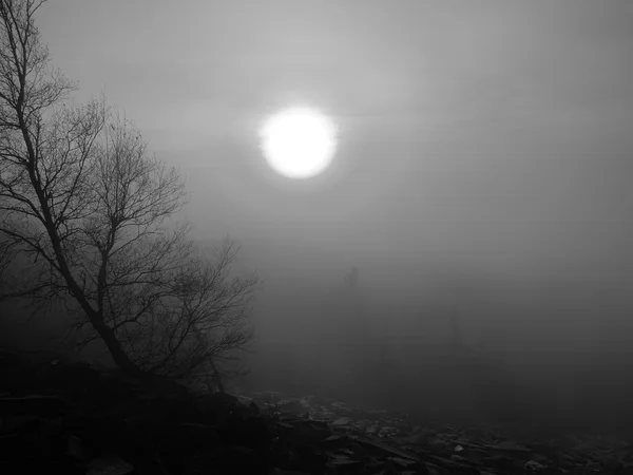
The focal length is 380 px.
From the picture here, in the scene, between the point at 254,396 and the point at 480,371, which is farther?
the point at 480,371

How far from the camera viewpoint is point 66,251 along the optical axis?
10.4 m

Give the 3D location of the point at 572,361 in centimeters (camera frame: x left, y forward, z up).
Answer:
(-3238, 4866, -1569)

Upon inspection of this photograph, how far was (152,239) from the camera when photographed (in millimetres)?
12250

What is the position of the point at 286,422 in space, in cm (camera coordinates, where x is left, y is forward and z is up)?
(89, 1133, -546)

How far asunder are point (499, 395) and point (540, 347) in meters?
18.1

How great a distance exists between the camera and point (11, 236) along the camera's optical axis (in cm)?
1009

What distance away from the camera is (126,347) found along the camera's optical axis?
14109 mm

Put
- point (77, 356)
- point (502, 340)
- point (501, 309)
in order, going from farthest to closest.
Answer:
point (501, 309) → point (502, 340) → point (77, 356)

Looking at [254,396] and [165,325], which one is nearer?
[165,325]

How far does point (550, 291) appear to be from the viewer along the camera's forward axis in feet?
247

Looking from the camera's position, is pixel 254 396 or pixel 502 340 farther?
pixel 502 340

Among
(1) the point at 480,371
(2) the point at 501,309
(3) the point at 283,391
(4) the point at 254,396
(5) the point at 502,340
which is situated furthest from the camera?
(2) the point at 501,309

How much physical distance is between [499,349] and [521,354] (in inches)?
106

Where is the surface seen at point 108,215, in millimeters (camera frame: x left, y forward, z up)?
(6149, 11344, 638)

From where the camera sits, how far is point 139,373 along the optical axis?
35.7ft

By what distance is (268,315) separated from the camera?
5078 centimetres

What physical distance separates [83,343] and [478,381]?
3975cm

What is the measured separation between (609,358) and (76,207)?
2454 inches

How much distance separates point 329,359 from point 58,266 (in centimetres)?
3597

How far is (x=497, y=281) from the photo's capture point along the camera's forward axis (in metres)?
77.4

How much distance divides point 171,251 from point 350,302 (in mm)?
46206

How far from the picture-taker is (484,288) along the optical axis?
70938 millimetres
